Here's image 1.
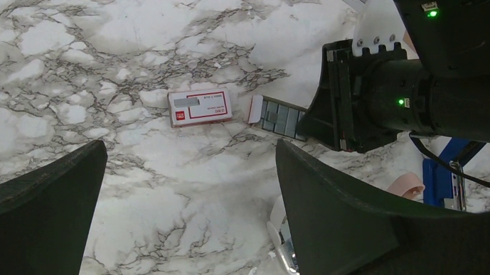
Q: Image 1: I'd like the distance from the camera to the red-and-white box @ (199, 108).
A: Approx. 34.2 cm.
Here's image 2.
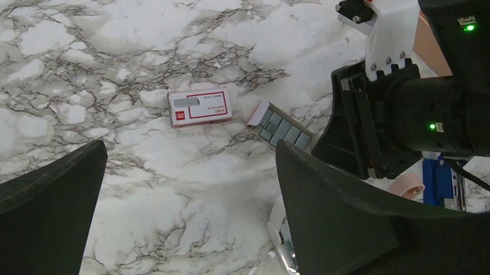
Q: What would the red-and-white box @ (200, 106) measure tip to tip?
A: Approx. 6.8 cm.
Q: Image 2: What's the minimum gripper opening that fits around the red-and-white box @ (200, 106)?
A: Approx. 3.6 cm.
